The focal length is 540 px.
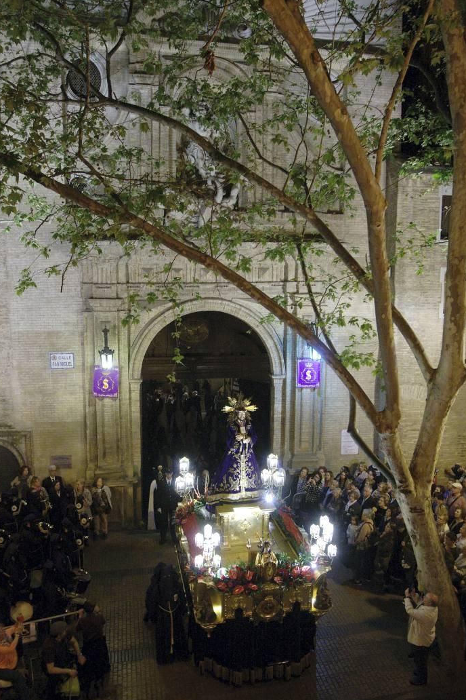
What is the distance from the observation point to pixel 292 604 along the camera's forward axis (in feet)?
28.1

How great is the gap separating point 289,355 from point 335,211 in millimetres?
4071

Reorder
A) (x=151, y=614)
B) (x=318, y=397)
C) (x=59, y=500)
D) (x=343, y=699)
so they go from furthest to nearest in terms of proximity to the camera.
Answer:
(x=318, y=397) > (x=59, y=500) > (x=151, y=614) > (x=343, y=699)

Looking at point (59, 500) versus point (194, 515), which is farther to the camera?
point (59, 500)

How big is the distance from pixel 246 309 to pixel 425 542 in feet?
25.8

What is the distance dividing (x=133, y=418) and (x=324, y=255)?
676 centimetres

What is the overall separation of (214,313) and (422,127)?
744 centimetres

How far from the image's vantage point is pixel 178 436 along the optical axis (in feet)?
59.8

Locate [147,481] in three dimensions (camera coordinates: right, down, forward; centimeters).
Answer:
(-240, 372, 1535)

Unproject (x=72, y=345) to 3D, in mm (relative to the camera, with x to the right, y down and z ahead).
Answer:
(-4117, -112, 13967)

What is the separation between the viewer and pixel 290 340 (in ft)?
49.3

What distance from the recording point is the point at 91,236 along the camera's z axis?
29.8 ft

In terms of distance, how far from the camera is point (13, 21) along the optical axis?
8620 mm

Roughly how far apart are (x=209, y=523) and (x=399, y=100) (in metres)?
10.1

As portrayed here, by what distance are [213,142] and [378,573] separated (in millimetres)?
10920

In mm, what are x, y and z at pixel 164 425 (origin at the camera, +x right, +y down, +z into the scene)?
(-2371, 2629, 18930)

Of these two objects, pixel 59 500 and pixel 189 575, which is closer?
pixel 189 575

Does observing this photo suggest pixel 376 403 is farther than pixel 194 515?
Yes

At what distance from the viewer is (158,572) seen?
9347mm

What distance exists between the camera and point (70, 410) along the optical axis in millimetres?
14156

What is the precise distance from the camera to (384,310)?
7.56 meters

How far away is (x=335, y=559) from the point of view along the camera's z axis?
12258mm

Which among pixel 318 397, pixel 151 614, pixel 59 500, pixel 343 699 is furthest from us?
pixel 318 397
